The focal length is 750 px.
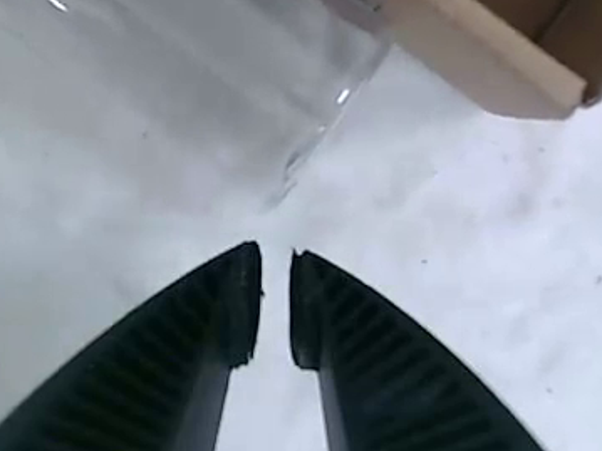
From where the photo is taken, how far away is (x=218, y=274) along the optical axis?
0.448ft

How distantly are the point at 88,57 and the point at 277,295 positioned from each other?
0.07 meters

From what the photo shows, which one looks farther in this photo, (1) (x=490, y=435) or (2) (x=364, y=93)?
(2) (x=364, y=93)

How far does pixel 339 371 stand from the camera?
4.29 inches

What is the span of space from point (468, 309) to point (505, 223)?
21 millimetres

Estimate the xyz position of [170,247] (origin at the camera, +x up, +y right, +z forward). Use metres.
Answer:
(-0.005, -0.029, 0.171)

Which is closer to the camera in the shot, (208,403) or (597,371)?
(208,403)

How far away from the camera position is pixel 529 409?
0.17m

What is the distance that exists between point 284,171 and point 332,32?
3.3 cm

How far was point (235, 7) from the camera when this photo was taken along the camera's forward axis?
0.17 m

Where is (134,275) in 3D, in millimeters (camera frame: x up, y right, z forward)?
(-11, -37, 172)

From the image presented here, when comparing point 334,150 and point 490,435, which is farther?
point 334,150

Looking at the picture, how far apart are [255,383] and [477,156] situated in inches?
2.83

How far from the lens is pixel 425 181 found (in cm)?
17.0

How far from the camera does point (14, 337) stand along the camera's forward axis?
173mm

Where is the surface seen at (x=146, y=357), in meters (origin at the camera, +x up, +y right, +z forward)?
(-0.020, -0.023, 0.113)

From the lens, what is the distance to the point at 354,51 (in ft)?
0.55

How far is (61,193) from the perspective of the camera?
170 millimetres

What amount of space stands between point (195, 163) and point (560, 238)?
8.4cm

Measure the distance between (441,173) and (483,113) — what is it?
0.02m

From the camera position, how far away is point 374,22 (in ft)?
0.51
